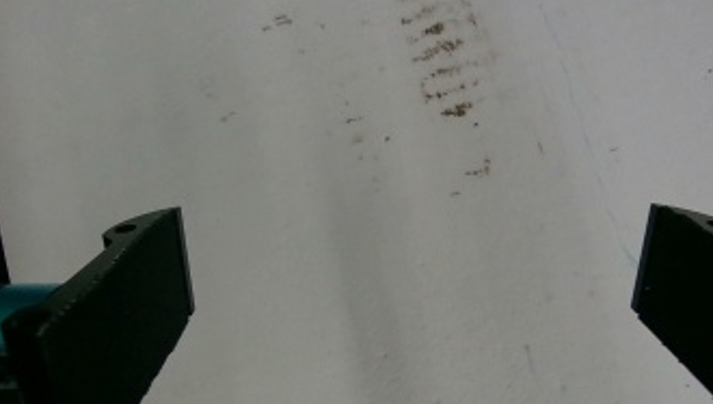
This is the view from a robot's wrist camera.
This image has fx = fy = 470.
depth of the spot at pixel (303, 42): 25 centimeters
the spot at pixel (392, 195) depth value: 24 centimeters
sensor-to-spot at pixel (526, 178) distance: 24 centimeters
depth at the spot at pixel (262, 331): 23 centimeters
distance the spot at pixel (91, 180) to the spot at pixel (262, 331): 12 centimeters
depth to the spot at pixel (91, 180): 24 centimeters
